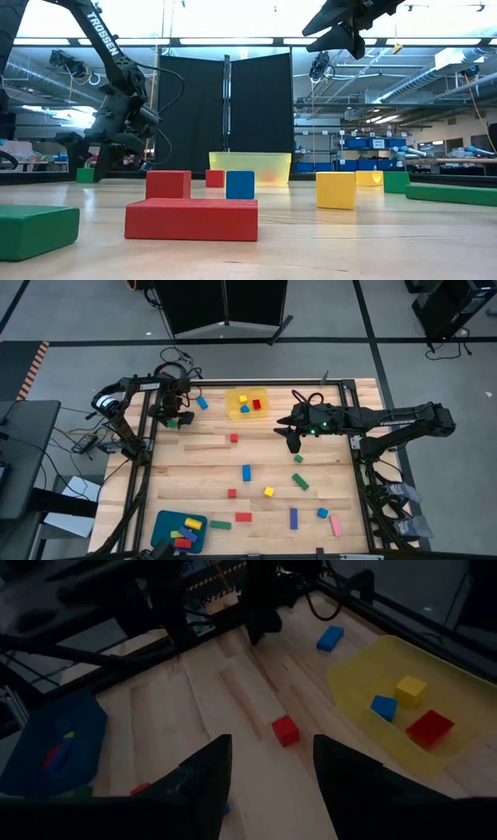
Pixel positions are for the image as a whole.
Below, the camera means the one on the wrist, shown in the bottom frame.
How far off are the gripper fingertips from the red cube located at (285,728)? 265 mm
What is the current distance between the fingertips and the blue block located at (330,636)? 439 mm
